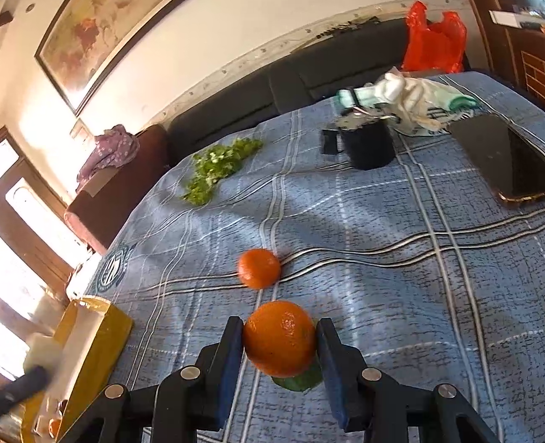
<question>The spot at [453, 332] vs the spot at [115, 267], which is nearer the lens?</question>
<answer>The spot at [453, 332], I think.</answer>
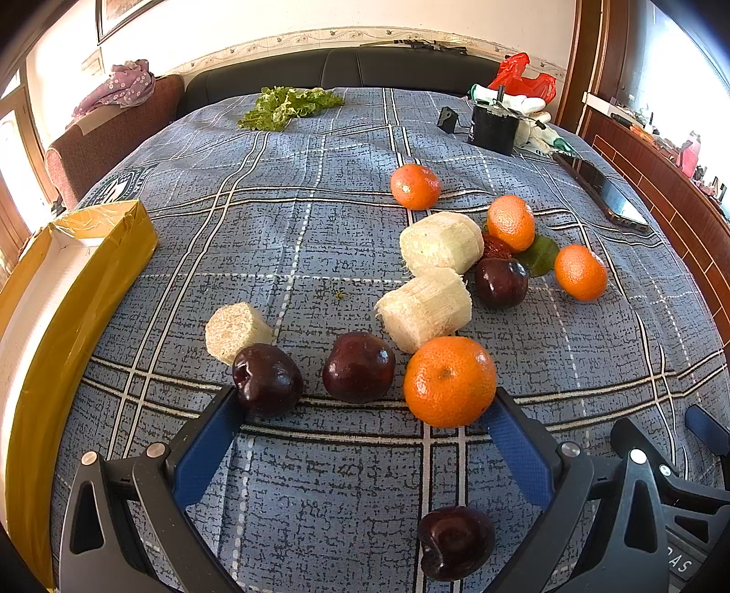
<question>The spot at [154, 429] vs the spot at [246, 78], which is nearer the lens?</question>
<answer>The spot at [154, 429], I think.</answer>
